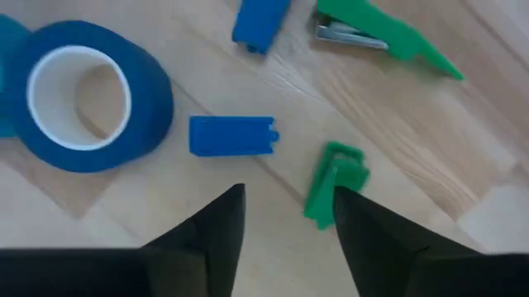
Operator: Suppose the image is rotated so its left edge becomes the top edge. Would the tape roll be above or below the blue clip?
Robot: Above
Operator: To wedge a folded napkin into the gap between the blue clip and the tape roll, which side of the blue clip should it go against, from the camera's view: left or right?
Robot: Left
